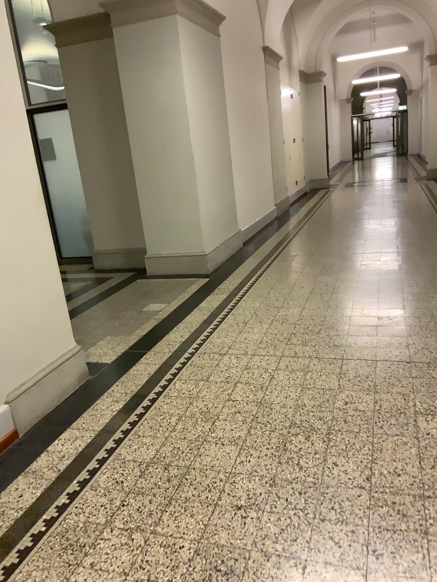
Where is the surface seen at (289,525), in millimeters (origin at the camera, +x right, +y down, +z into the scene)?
(272, 915, 1838)

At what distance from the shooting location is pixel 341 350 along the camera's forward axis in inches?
128

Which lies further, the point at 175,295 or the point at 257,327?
the point at 175,295

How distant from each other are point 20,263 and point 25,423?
0.89 m

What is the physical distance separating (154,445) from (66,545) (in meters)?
0.65

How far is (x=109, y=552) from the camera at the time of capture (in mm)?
1801

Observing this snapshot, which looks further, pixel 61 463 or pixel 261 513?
pixel 61 463

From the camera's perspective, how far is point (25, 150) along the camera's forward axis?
2.73m

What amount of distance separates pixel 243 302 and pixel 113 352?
134 centimetres

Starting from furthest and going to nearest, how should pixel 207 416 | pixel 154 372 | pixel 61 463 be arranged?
pixel 154 372 → pixel 207 416 → pixel 61 463

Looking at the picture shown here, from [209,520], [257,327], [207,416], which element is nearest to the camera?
[209,520]

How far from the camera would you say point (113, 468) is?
2.27 m

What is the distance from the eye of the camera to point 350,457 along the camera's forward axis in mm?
2174

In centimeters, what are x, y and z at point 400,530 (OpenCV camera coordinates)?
(67, 89, 176)

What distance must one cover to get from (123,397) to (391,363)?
1.66 meters

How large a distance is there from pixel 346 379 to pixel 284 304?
1454mm

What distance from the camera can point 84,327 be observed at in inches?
164

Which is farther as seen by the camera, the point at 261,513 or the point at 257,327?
the point at 257,327

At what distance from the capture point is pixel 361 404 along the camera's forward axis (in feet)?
8.45

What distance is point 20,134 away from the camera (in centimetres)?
272

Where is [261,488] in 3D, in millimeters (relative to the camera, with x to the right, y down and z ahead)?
(187, 862, 2041)

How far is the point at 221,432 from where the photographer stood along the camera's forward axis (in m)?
2.48

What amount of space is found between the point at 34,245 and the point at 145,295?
7.26 ft
